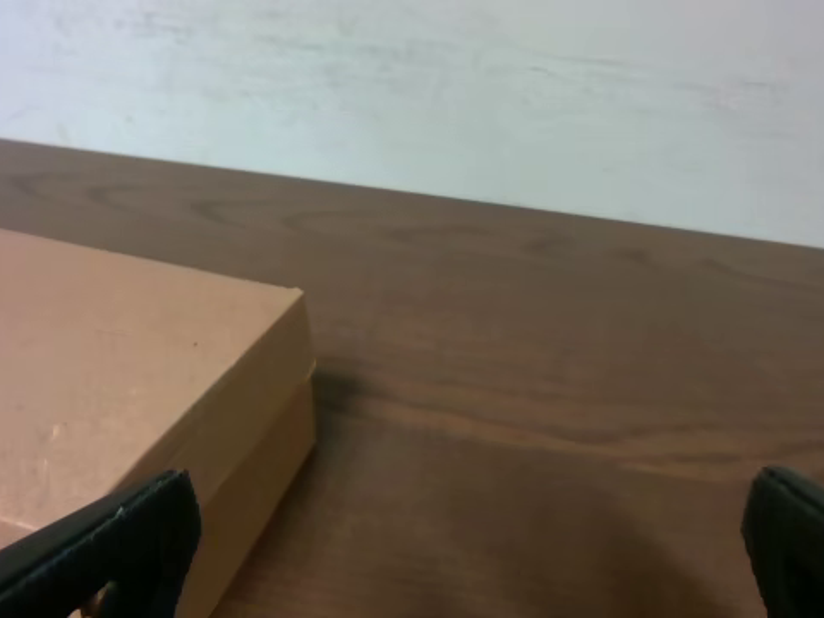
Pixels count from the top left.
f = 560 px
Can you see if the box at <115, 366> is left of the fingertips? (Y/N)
Y.
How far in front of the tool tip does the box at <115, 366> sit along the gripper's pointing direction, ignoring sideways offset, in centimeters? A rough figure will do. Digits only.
10
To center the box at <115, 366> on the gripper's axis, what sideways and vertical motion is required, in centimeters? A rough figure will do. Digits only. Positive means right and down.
-12, 3
